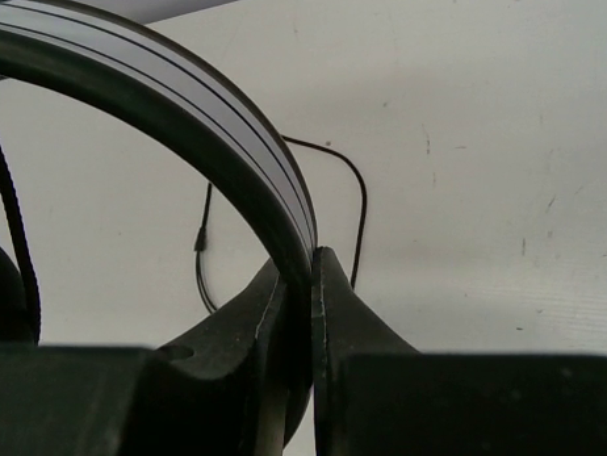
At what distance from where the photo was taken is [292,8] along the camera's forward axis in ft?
2.068

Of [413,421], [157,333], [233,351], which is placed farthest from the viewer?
[157,333]

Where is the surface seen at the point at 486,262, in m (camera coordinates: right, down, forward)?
(0.162, 0.030, 0.450)

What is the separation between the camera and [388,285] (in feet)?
1.611

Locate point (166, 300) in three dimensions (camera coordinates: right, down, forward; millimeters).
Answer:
(-162, 85, 622)

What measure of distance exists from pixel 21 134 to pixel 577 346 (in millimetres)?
859

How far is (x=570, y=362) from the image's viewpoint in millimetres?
35

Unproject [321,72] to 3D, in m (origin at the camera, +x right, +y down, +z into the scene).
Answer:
(0.021, -0.179, 0.586)

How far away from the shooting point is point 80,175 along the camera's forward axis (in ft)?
2.483

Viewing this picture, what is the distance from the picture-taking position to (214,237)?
1.996 ft

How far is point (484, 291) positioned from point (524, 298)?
0.034m

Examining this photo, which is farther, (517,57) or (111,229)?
(111,229)

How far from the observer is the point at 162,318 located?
0.619 m

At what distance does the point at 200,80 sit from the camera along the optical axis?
0.108m

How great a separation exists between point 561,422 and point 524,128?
0.477 m

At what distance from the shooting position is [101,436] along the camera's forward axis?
3.3 centimetres

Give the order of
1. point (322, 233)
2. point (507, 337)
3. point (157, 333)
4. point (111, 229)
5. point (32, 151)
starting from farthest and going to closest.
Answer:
point (32, 151) → point (111, 229) → point (157, 333) → point (322, 233) → point (507, 337)

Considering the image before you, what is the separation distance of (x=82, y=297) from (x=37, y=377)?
71.9 centimetres

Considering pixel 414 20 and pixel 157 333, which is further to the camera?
pixel 157 333

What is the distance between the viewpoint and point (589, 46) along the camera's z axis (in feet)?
1.459

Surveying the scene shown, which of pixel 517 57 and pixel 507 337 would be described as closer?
pixel 507 337

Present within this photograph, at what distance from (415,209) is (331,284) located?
15.62 inches

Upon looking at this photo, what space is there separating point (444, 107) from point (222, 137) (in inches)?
17.43
